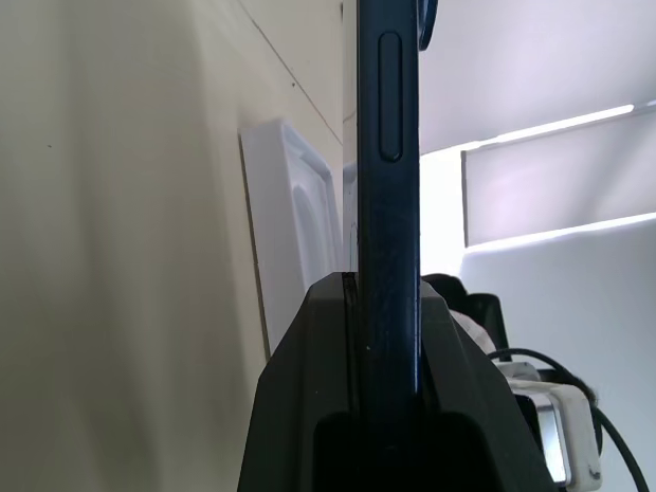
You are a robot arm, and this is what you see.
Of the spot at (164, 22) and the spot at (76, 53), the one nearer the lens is the spot at (76, 53).
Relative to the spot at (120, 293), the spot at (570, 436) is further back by 63 mm.
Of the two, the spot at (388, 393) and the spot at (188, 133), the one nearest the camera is the spot at (388, 393).
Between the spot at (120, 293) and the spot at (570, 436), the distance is 195 mm.
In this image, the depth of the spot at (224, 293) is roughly 183 mm.
